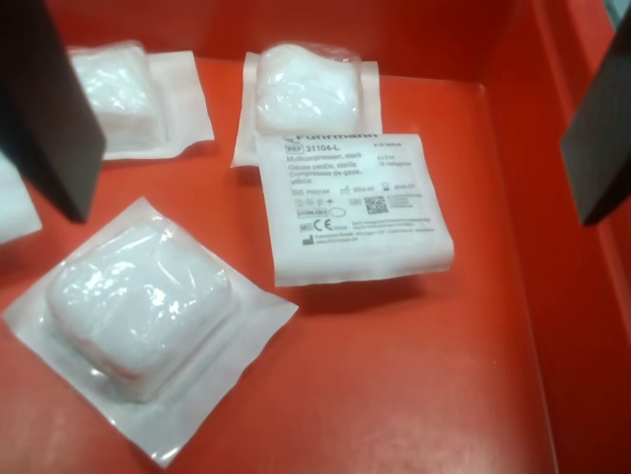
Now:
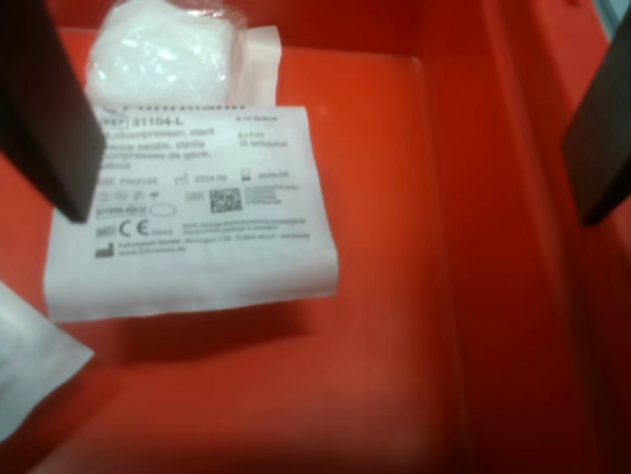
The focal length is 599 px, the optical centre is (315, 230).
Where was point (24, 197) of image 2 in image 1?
[213, 197]
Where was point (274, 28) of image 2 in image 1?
[375, 63]
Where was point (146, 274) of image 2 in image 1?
[335, 256]
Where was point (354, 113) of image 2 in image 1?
[438, 130]
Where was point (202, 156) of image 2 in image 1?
[356, 173]
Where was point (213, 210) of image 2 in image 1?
[369, 212]
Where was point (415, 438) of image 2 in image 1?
[503, 365]
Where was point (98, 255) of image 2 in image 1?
[304, 243]
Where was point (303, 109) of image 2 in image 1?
[417, 136]
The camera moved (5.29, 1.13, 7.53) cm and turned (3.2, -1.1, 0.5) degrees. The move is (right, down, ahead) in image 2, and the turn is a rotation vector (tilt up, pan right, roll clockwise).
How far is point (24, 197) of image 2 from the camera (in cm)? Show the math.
In image 1: (213, 197)
Lens distortion: small
Corrected for the turn = (213, 197) rotated by (-3.2, 1.1, -0.5) degrees = (225, 231)
Parallax in x = 225 - 24 = 201 px
Pixels from centre = 225 - 315 = -90 px
Depth = (focal length × move right - pixels from centre × move ahead) / parallax = (599 × 5.29 - (-90) × 7.53) / 201 = (3168.71 - (-677.7)) / 201 = 3846.41 / 201 = 19.1 cm
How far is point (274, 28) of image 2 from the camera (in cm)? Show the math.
In image 1: (375, 63)
Lens distortion: small
Corrected for the turn = (375, 63) rotated by (-3.2, 1.1, -0.5) degrees = (384, 98)
Parallax in x = 384 - 274 = 110 px
Pixels from centre = 384 - 315 = 69 px
Depth = (focal length × move right - pixels from centre × move ahead) / parallax = (599 × 5.29 - 69 × 7.53) / 110 = (3168.71 - 519.57) / 110 = 2649.14 / 110 = 24.1 cm
